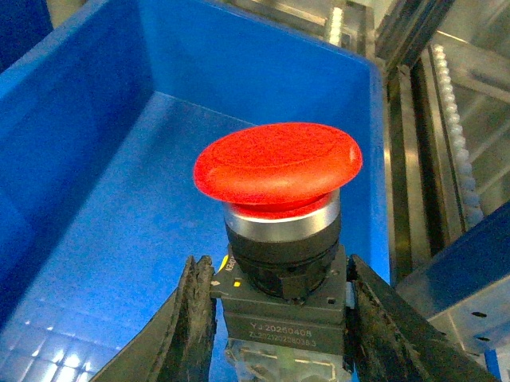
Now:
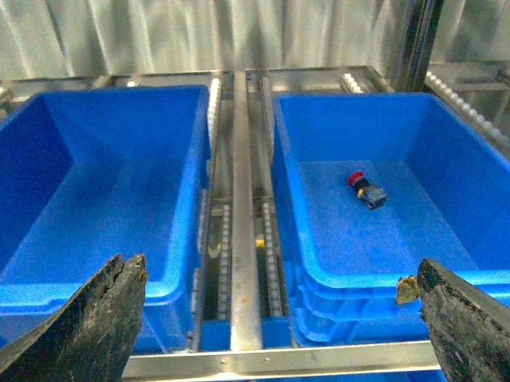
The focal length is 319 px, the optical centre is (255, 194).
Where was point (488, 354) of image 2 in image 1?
on the gripper
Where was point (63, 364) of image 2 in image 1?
on the gripper
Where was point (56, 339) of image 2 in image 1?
on the gripper
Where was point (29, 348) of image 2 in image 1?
on the gripper
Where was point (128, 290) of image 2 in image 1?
on the gripper
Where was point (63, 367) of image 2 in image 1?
on the gripper
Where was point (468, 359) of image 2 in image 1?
on the gripper
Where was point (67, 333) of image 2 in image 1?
on the gripper
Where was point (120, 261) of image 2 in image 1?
on the gripper
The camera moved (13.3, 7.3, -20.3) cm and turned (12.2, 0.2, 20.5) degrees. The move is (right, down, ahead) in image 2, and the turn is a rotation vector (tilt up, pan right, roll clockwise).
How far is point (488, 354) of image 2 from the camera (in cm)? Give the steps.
Match in image 1: it moves with the camera, so can't triangulate
Estimated depth ≈ 7.2 cm
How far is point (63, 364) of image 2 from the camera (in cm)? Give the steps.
Match in image 1: it moves with the camera, so can't triangulate
Estimated depth ≈ 6.5 cm
